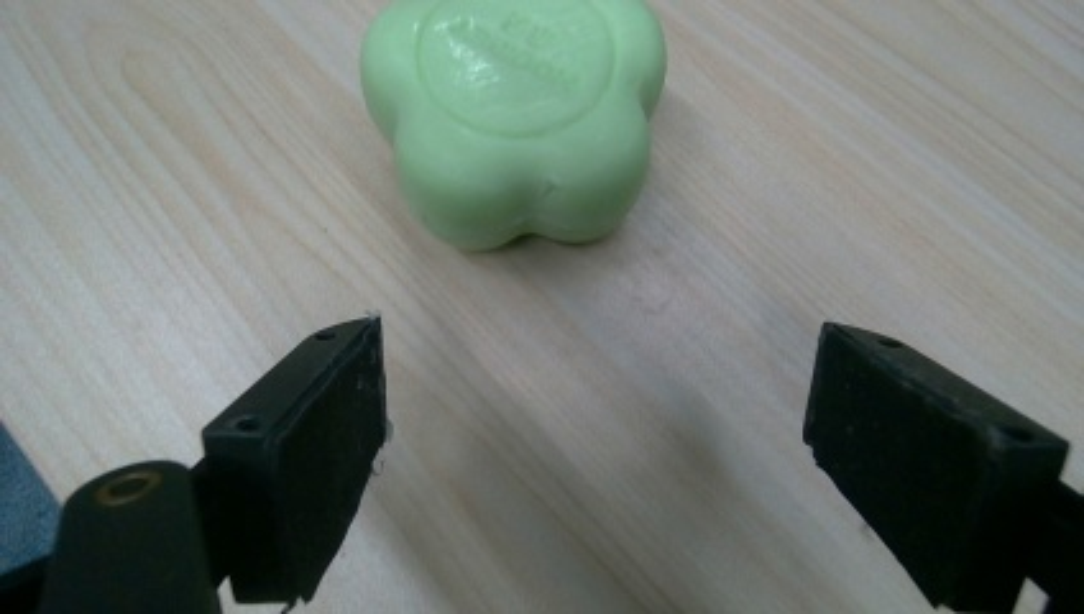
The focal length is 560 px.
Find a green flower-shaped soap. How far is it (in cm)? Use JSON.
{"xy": [512, 83], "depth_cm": 10.8}
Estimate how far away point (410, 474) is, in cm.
12.2
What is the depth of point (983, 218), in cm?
14.3
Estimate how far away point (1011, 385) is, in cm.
13.2
